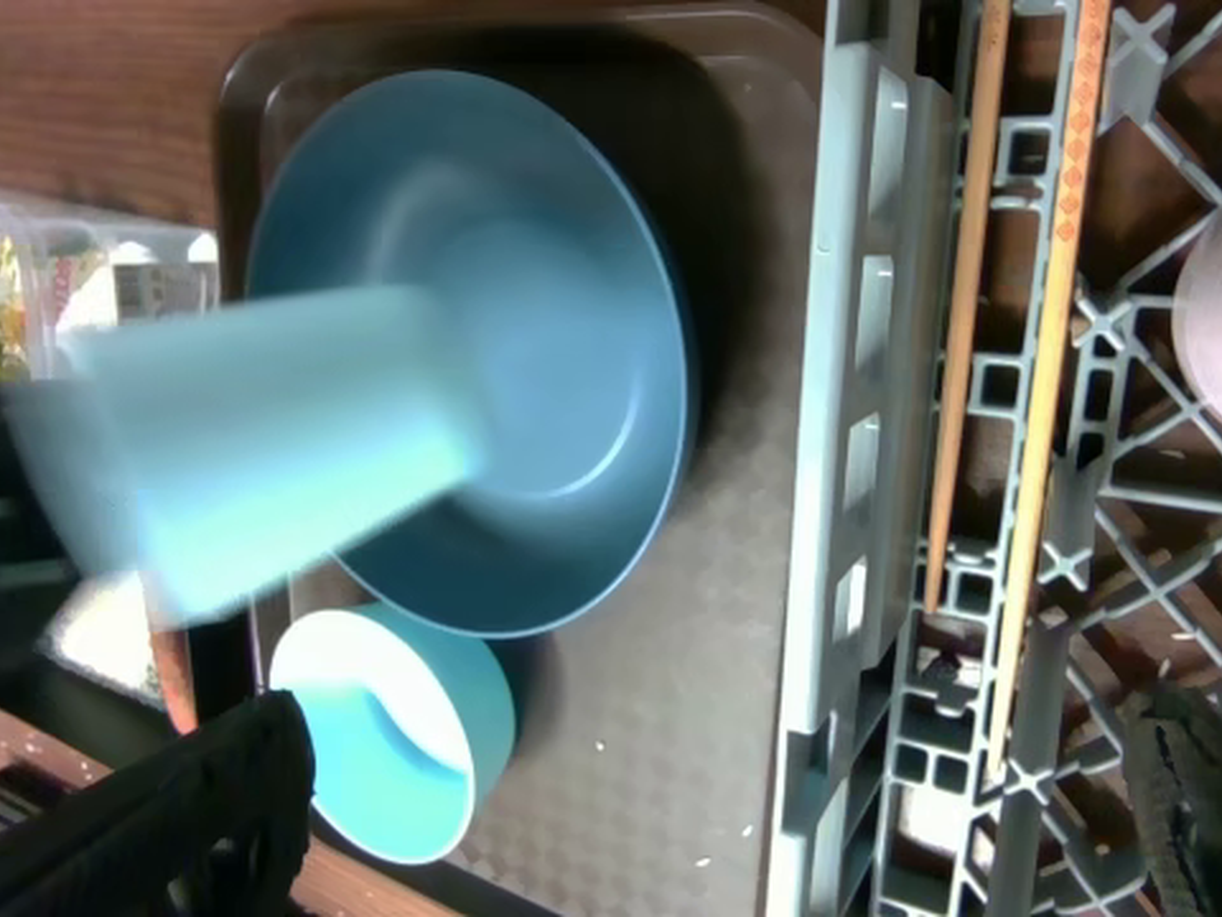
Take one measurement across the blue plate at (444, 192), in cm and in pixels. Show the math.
Real span ≈ 19.6 cm
Edge pixels: (390, 81), (575, 615)
Span in pixels = √((575 − 390)² + (615 − 81)²) = 565 px
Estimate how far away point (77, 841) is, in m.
0.062
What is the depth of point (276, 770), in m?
0.088
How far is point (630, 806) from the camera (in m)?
0.365
